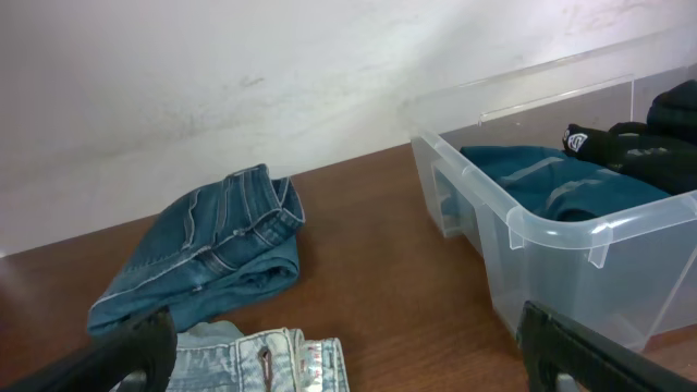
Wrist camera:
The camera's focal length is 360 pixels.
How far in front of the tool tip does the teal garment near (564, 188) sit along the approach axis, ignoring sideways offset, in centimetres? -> 18.3 cm.
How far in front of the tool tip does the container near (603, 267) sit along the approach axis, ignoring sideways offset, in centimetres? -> 7.8 cm.
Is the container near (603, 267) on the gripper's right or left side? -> Right.
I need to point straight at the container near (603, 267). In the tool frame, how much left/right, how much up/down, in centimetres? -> Right by 13.4 cm and down by 4.2 cm.
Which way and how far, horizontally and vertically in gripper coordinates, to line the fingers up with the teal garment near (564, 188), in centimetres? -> Right by 17.2 cm and down by 4.5 cm.
